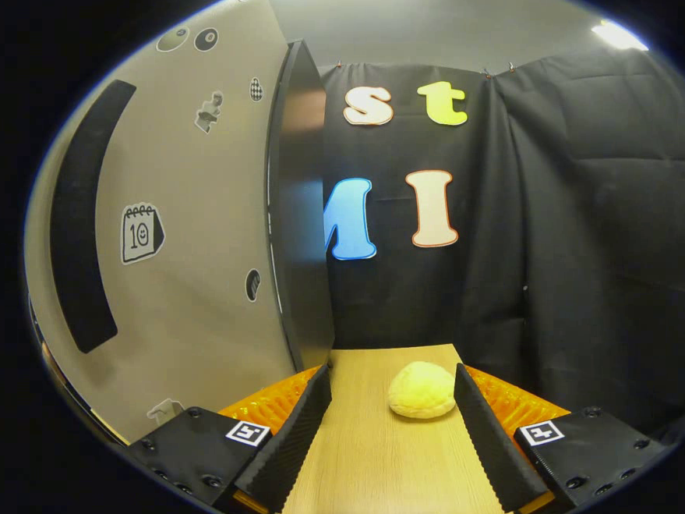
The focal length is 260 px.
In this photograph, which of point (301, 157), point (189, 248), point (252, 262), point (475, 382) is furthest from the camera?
point (301, 157)

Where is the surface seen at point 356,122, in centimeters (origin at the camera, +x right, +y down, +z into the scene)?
(2.5, -54.8, 77.6)

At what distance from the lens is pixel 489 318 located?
0.748 meters

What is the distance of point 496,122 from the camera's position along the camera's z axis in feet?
2.234

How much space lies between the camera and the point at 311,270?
527 millimetres

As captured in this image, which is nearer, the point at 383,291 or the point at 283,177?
the point at 283,177

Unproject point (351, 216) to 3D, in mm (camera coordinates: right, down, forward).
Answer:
(27, -143, 765)

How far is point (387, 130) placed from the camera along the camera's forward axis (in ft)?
2.528

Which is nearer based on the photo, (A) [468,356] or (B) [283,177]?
(B) [283,177]

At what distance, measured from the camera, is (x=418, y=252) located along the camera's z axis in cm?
76.9

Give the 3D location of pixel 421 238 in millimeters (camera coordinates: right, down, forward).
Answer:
(254, -70, 764)

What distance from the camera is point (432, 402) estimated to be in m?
0.395

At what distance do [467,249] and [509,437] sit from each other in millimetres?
803

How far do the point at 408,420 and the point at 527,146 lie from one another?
1.004m

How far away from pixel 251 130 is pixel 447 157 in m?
0.701

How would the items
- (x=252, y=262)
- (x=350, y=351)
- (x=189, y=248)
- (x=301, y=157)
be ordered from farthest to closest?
(x=350, y=351)
(x=301, y=157)
(x=252, y=262)
(x=189, y=248)

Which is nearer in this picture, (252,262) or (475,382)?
(475,382)

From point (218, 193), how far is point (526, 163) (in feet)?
2.917

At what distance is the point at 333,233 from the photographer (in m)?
0.768

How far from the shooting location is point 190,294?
0.191 meters

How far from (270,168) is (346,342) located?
0.678m

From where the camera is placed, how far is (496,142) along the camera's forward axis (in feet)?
2.251

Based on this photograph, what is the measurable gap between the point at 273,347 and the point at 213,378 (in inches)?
5.63
